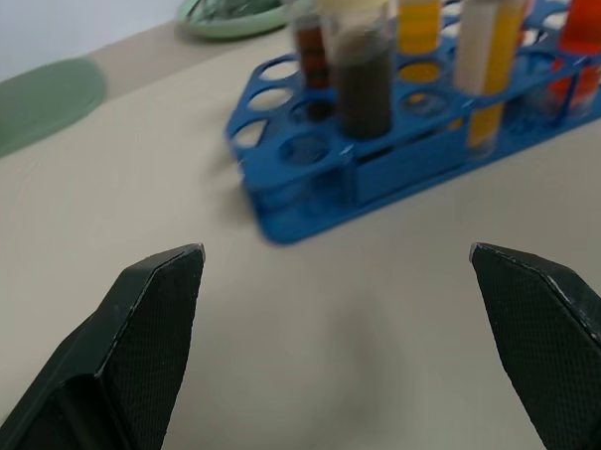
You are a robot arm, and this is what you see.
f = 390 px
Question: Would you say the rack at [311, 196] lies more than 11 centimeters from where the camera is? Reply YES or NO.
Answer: YES

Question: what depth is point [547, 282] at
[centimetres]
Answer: 7.1 centimeters

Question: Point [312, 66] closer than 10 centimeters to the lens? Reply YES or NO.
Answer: NO

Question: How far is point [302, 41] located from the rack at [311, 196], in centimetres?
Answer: 8.6 centimeters

